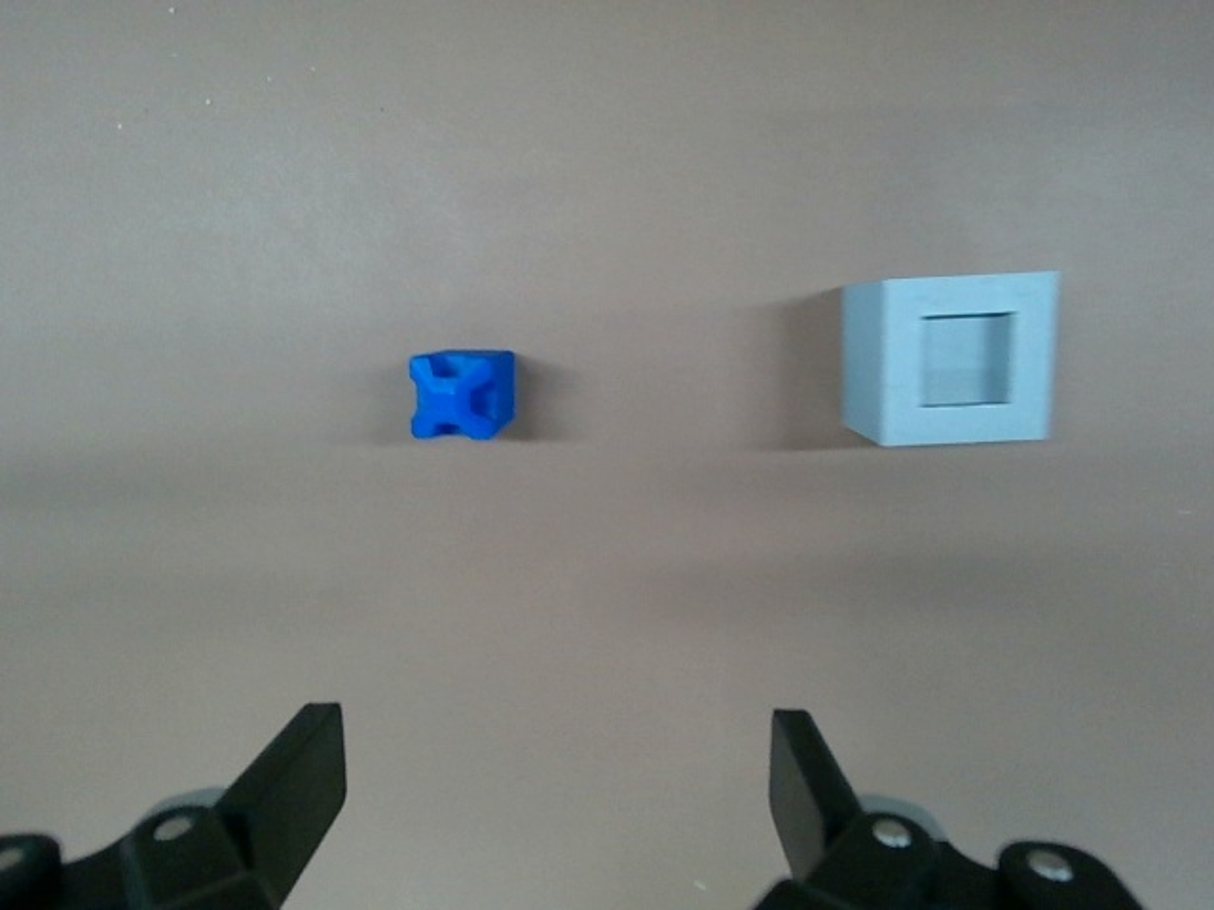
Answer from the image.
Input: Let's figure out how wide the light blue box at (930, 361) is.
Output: 113 mm, roughly.
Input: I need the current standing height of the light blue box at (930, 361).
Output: Its top is 81 mm up.
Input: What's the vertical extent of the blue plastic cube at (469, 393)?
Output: I'd say 92 mm.
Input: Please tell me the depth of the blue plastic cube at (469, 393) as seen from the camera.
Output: The camera is 395 mm from the blue plastic cube at (469, 393).
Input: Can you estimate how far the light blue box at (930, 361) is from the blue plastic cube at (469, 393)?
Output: Looks like 253 mm.
